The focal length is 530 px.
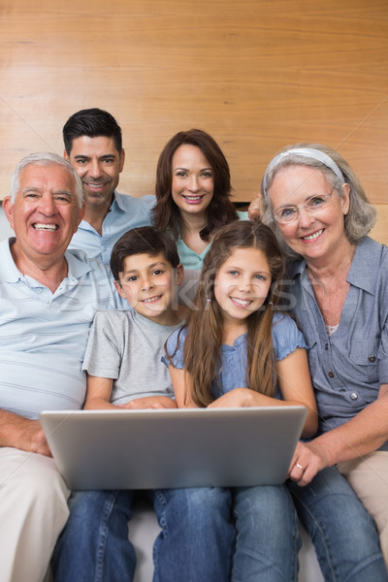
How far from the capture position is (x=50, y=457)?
124 centimetres

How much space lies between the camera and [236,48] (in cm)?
288

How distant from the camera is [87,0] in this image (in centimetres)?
282

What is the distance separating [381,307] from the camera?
1441mm

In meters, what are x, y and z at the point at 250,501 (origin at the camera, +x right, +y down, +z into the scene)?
(0.12, 0.46, 1.16)

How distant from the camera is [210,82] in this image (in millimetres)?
2869

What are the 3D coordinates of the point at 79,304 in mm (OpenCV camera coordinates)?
(-359, 41, 1670)

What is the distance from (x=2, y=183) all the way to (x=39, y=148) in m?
0.27

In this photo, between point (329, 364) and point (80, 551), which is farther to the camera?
point (329, 364)

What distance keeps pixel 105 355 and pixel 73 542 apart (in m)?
0.57

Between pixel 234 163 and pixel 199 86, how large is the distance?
447 mm

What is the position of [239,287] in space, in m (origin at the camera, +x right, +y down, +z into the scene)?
(0.12, -0.01, 1.47)

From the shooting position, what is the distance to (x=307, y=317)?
152cm

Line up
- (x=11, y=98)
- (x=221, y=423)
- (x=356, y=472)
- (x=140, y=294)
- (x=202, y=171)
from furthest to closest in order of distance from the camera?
(x=11, y=98) > (x=202, y=171) > (x=140, y=294) > (x=356, y=472) > (x=221, y=423)

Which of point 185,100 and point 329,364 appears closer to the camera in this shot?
point 329,364

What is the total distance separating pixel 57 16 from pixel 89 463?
2563mm

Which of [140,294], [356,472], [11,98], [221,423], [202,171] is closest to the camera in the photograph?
[221,423]

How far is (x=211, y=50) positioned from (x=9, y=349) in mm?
2066

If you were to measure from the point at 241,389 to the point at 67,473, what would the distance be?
436mm

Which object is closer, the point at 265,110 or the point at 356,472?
the point at 356,472

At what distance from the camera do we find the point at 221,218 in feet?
7.39

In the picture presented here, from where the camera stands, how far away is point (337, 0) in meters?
2.93

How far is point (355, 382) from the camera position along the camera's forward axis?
144 centimetres
